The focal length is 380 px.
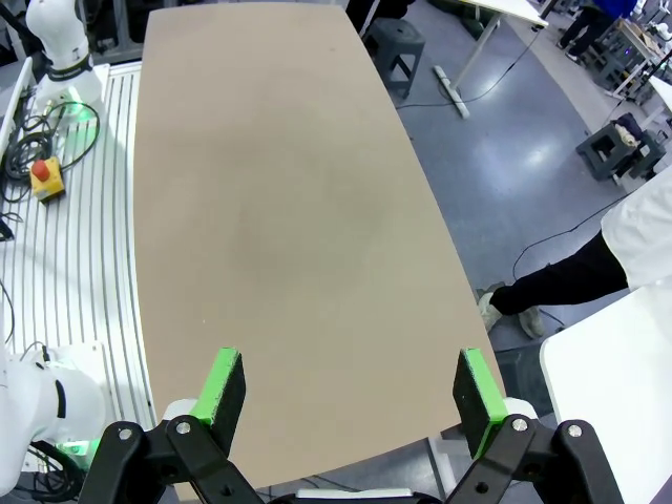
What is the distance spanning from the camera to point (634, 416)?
0.707m

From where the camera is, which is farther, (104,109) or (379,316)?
(104,109)

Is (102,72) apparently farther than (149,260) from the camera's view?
Yes

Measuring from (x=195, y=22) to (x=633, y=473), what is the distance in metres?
1.681

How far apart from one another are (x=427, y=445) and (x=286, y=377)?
1155 mm

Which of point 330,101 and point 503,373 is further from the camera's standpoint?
point 503,373

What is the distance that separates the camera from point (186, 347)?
0.549m

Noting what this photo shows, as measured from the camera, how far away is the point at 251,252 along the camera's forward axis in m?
0.638

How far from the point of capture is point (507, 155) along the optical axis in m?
2.286

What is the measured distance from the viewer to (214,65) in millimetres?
796

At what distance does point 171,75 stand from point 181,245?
44.9cm

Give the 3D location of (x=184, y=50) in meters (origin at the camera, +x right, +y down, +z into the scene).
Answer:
(-0.383, -0.524, 0.796)

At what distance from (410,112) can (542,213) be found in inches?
41.33

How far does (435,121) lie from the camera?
87.70 inches

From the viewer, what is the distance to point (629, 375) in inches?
29.56

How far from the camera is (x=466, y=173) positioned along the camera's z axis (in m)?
2.103

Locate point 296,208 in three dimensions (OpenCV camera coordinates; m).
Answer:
(-0.075, -0.096, 0.693)

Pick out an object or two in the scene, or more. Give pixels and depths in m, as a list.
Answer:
- red-buttoned box (45, 176): 0.656 m
